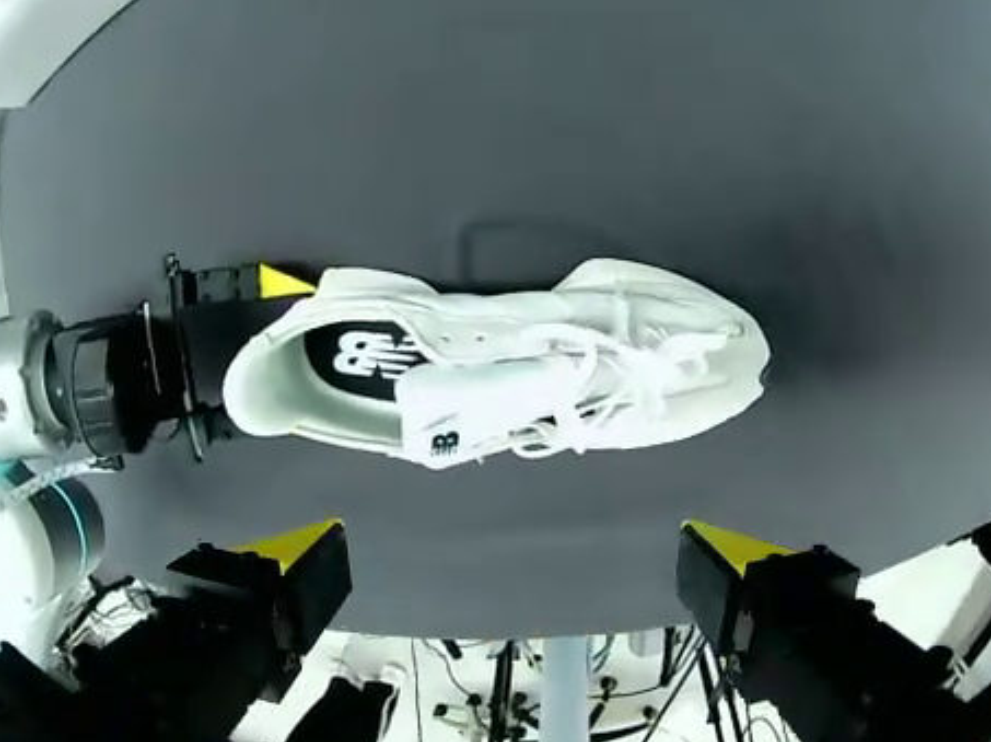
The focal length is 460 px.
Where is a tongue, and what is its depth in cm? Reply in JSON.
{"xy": [460, 412], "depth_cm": 16.9}
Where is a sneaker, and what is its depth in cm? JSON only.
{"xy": [624, 357], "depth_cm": 19.2}
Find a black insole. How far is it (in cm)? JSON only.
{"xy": [357, 357], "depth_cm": 24.5}
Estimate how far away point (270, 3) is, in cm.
22.2
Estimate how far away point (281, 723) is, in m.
2.029
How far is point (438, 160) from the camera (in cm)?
25.8
